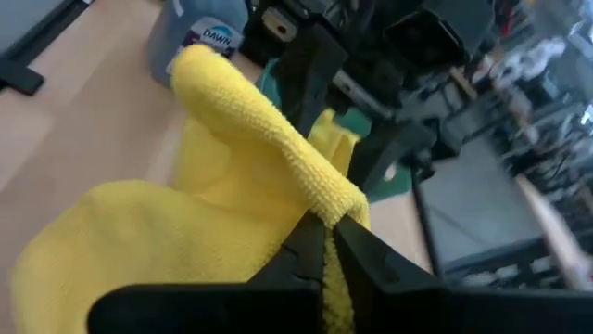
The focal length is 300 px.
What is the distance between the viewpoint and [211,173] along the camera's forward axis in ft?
0.454

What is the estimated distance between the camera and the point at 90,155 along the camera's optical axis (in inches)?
11.52

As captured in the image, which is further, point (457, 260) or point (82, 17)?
point (457, 260)

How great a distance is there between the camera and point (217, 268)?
0.115m

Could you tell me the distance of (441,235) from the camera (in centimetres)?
257.6

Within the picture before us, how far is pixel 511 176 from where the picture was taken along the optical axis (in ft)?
11.806

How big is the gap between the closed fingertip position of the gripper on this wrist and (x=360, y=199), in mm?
16

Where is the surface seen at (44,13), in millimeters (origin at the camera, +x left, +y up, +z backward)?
(280, 172, -330)

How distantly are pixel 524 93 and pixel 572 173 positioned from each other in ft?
3.206

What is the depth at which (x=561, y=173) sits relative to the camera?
3233 millimetres

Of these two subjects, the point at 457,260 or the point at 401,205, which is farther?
the point at 457,260

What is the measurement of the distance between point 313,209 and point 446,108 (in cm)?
425.5

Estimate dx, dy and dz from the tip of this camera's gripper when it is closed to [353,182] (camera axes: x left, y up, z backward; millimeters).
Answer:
(-25, 10, -83)

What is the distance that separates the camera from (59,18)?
339mm

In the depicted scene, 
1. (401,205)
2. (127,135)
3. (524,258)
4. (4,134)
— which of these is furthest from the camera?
(524,258)

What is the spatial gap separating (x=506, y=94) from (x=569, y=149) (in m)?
0.956

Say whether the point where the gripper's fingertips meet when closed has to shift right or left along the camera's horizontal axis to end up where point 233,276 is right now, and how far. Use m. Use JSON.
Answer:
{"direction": "left", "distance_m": 0.034}

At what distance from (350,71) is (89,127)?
0.880ft

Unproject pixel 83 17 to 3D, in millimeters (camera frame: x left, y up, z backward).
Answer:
(259, 184, -360)

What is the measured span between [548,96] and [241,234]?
13.629 ft

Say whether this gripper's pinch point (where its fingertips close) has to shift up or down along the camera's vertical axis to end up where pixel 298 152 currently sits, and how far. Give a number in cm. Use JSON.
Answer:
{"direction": "up", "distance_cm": 2.4}

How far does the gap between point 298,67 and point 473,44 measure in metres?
0.103

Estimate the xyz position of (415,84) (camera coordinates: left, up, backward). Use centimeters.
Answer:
(-8.6, 6.1, -21.8)

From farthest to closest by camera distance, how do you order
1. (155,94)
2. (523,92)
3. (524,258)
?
(523,92) > (524,258) > (155,94)

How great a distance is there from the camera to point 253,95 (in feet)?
0.362

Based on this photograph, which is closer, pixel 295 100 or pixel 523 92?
pixel 295 100

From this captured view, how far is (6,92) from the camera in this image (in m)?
0.271
